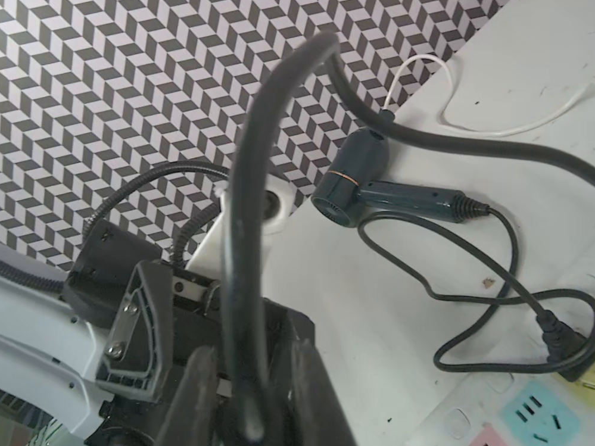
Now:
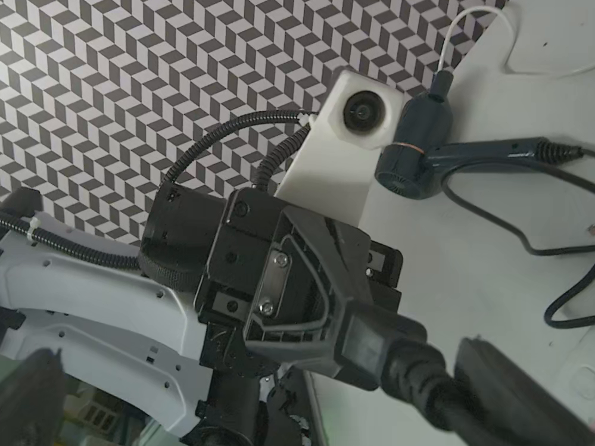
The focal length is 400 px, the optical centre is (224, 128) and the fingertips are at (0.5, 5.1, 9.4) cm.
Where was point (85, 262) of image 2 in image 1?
[5, 279]
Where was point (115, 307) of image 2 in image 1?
[27, 325]
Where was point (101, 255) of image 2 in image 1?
[24, 275]
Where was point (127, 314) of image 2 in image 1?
[38, 333]
